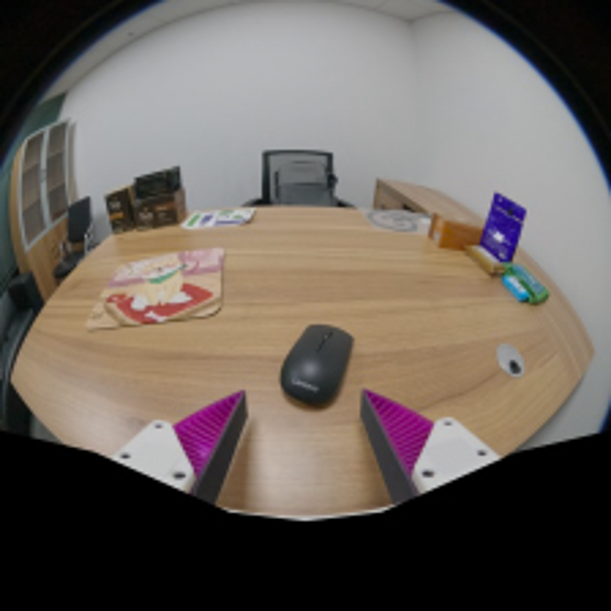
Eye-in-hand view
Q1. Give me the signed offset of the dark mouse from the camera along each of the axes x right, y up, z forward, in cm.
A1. (0.6, -6.3, 21.7)

